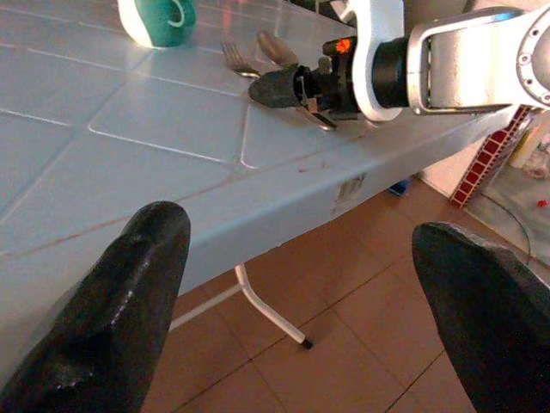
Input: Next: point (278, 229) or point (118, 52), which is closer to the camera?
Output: Point (278, 229).
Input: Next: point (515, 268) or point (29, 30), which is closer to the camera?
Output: Point (515, 268).
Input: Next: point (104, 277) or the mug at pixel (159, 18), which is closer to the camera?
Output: Point (104, 277).
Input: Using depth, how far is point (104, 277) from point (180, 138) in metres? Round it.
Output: 0.18 m.
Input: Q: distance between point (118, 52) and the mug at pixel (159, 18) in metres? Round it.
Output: 0.05 m.
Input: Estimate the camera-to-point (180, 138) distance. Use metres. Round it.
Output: 0.23 m.
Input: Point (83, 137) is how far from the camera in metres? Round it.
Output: 0.22 m.
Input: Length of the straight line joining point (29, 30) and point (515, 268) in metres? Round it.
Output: 0.46 m.
